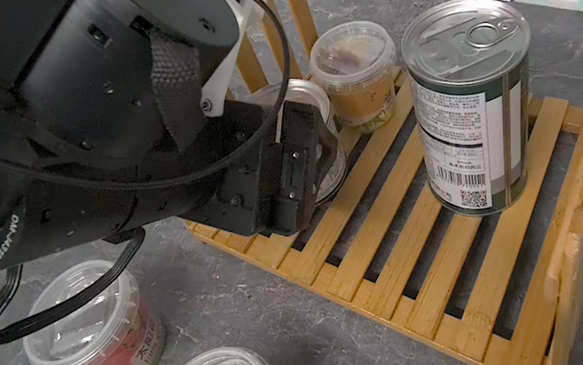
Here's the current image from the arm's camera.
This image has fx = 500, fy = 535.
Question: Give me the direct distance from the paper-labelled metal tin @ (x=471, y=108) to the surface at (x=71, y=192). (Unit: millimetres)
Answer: I'd say 205 millimetres.

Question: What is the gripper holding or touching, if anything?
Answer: A round container with a silvery rim

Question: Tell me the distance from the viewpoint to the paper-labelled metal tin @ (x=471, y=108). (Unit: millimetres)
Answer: Around 280 millimetres.

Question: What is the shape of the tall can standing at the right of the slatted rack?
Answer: The can is cylindrical.

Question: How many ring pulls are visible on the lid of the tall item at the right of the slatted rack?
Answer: One

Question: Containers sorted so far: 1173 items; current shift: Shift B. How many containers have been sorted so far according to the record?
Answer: According to the record, 1173 items have been sorted so far.

